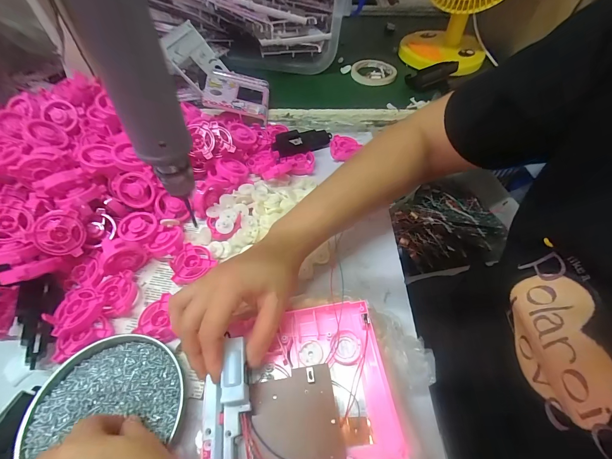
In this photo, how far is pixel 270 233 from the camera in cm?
30.9

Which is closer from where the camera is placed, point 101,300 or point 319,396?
point 319,396

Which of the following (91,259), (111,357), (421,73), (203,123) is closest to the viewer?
(111,357)

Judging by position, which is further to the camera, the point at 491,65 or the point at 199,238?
the point at 491,65

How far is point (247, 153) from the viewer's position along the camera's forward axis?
19.34 inches

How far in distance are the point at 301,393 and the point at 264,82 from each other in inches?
22.51

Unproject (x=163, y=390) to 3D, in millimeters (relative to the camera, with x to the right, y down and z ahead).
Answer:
(-138, 156, 290)

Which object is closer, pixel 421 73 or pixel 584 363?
pixel 584 363

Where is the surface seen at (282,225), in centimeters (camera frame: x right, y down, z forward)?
(-2.4, -0.4, 30.8)

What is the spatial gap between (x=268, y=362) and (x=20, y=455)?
219 millimetres

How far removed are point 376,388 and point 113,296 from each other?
0.994ft

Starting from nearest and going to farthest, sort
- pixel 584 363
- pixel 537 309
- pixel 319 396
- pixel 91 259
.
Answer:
pixel 584 363
pixel 537 309
pixel 319 396
pixel 91 259

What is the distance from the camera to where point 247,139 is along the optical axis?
48.5cm

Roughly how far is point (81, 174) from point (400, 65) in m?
0.67

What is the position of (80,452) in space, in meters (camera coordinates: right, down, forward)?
(-0.150, 0.148, 0.199)

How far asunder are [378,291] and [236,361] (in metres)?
0.19

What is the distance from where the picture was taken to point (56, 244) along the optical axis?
1.132ft

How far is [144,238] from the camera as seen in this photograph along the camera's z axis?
38.7cm

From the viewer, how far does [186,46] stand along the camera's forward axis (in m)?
0.57

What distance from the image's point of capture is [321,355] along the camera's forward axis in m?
0.29

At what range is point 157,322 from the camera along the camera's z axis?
32.6 centimetres

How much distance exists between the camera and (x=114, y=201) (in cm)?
40.3

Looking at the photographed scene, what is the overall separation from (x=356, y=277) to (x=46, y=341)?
0.35 meters
